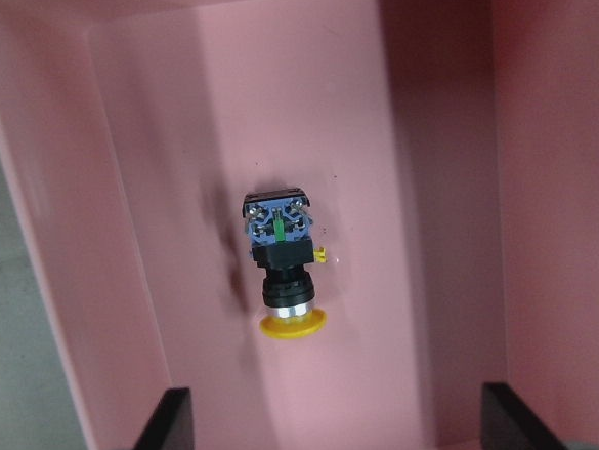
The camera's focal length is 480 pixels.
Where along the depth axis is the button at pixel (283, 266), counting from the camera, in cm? approx. 25.1 cm
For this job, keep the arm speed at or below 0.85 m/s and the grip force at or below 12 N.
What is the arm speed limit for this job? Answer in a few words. 0.85 m/s
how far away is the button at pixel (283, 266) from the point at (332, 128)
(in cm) approx. 8.3 cm
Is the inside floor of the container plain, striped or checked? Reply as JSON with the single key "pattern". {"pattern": "plain"}
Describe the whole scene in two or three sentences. A single push-button switch with a blue and black body and a yellow rounded end lies in a pink, high-sided bin. The rest of the bin's floor is clear of other items. Two dark gripper tips show at the bottom of the photo, and a grey surface is visible outside the bin on the left.
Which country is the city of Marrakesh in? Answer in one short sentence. Marrakesh is in Morocco.
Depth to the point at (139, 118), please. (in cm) approx. 25.5 cm
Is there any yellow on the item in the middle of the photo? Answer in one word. Yes
